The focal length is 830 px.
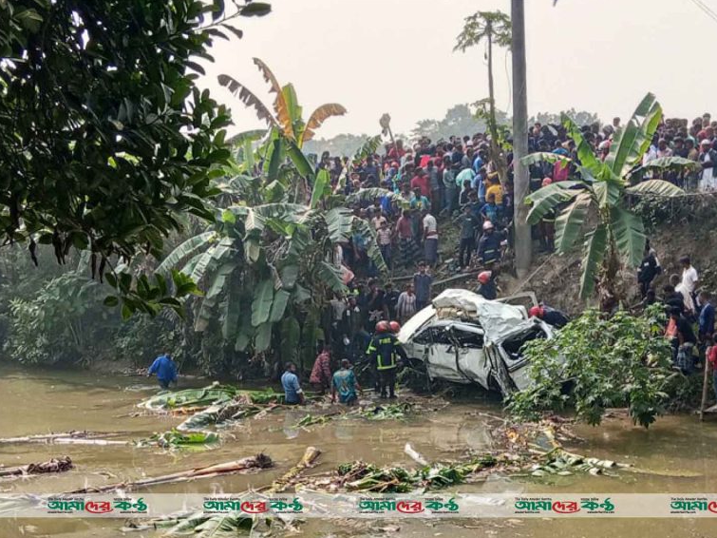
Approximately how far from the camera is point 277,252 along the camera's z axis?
17250mm

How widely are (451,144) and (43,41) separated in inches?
665

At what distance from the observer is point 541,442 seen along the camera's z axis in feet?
35.4

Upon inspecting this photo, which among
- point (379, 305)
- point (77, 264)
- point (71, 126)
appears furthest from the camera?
point (77, 264)

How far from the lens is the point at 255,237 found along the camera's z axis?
1652 centimetres

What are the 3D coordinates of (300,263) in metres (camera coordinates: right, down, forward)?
(-1.21, -0.11, 17.13)

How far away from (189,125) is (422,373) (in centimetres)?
1213

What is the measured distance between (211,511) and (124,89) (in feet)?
17.9

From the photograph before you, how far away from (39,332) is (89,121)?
19493 mm

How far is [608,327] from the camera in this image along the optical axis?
38.6 feet

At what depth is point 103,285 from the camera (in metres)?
20.7

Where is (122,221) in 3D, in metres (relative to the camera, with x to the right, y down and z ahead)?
(-0.98, -0.19, 3.38)

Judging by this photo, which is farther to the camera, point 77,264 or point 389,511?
point 77,264

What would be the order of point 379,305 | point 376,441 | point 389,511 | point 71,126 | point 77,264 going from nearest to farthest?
1. point 71,126
2. point 389,511
3. point 376,441
4. point 379,305
5. point 77,264

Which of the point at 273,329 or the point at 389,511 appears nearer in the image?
the point at 389,511

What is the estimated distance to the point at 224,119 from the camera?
12.0ft

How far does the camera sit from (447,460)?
10.1m

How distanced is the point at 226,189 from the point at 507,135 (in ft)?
22.5

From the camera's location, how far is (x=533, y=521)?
7800 millimetres

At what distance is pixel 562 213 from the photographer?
1420cm

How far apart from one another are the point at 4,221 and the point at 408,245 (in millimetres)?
15849

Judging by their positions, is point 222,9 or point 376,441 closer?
point 222,9

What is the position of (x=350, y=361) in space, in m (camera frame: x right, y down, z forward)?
(-0.15, 1.86, 16.55)
